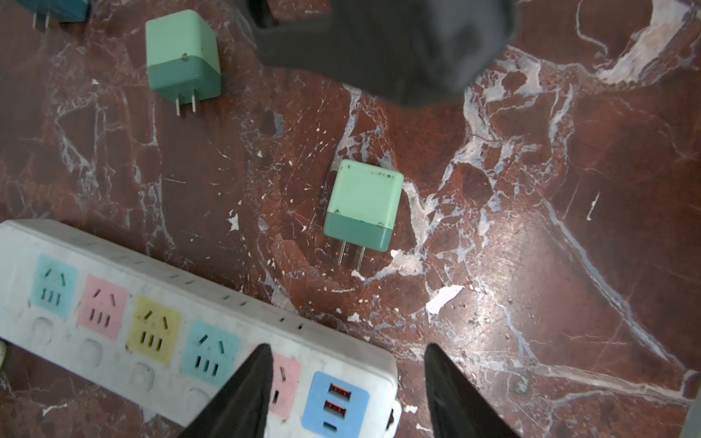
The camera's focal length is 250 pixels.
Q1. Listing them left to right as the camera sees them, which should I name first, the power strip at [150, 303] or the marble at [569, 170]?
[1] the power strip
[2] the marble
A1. 1

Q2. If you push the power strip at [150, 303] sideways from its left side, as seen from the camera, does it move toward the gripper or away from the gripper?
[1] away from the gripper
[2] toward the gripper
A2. 2

